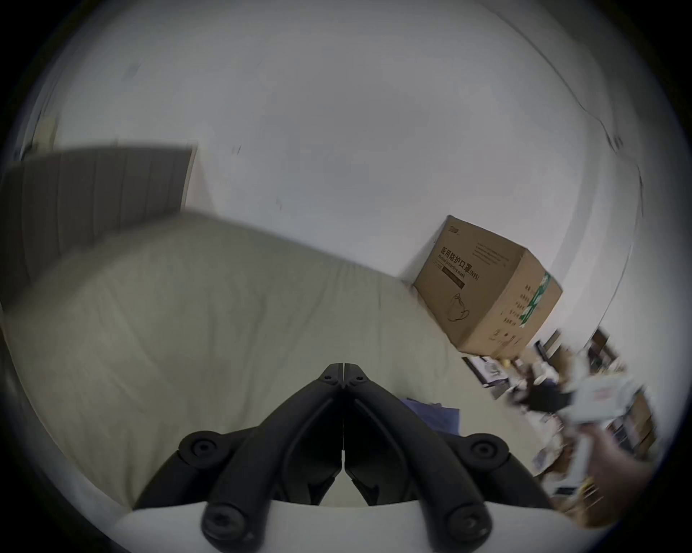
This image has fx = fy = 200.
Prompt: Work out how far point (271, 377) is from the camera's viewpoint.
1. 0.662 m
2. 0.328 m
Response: 2

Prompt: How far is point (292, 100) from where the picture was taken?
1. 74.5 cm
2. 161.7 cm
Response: 1

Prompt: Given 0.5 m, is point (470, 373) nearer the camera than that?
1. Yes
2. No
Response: 2

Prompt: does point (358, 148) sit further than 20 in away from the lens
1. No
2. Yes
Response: 2

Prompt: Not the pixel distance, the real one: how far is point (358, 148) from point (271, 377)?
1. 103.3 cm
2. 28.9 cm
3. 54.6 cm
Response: 1

